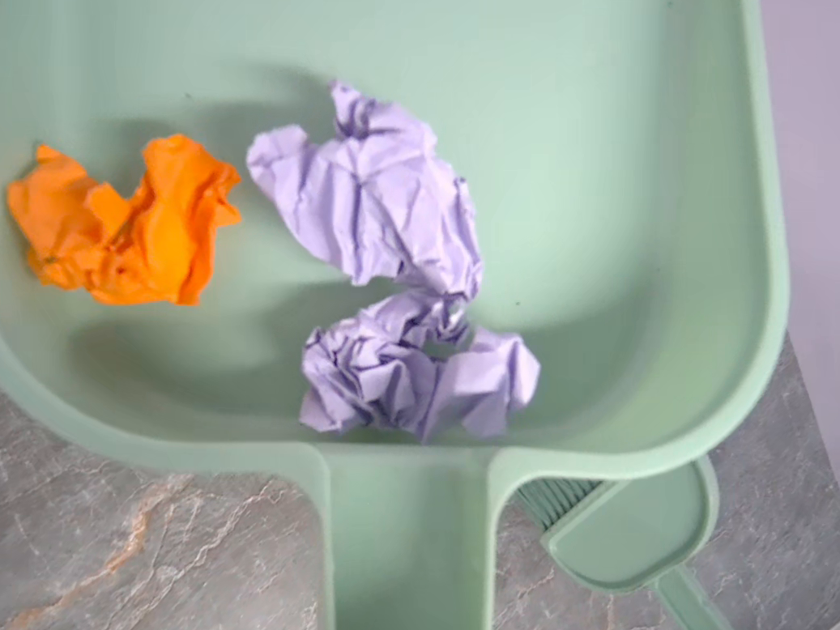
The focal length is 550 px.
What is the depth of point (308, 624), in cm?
31.8
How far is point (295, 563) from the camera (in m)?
0.323
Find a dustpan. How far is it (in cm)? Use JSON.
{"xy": [561, 34], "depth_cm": 12.7}
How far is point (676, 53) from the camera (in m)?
0.127
